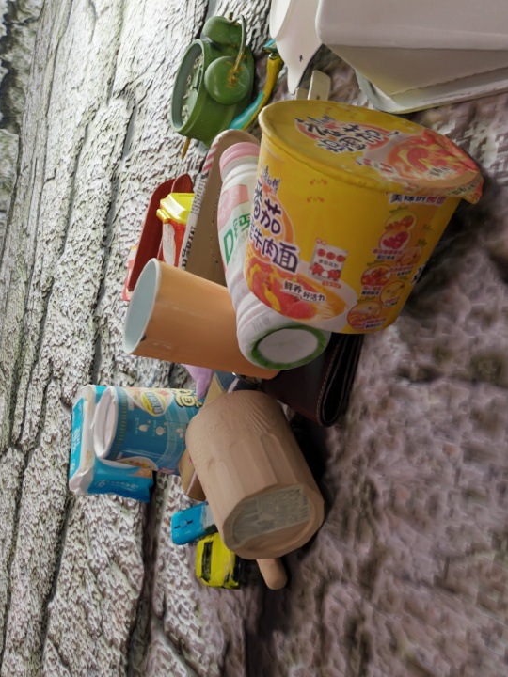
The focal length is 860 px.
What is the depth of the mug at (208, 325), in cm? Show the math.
Edges: (123, 341), (278, 371)
True span ≈ 12.6 cm
Span in pixels = √((278 - 123)² + (371 - 341)²) = 158 px
Depth = focal length · true span / span in pixels = 860 · 12.6 / 158 = 68.6 cm
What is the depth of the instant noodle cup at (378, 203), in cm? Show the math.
Edges: (254, 195), (481, 195)
True span ≈ 14.5 cm
Span in pixels = 481 - 254 = 227 px
Depth = focal length · true span / span in pixels = 860 · 14.5 / 227 = 54.9 cm
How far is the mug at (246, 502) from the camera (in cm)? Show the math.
Edges: (204, 402), (286, 582)
True span ≈ 15.4 cm
Span in pixels = √((286 - 204)² + (582 - 402)²) = 198 px
Depth = focal length · true span / span in pixels = 860 · 15.4 / 198 = 66.9 cm
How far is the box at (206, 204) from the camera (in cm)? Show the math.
Edges: (234, 129), (199, 276)
True span ≈ 13.8 cm
Span in pixels = √((234 - 199)² + (276 - 129)²) = 151 px
Depth = focal length · true span / span in pixels = 860 · 13.8 / 151 = 78.6 cm
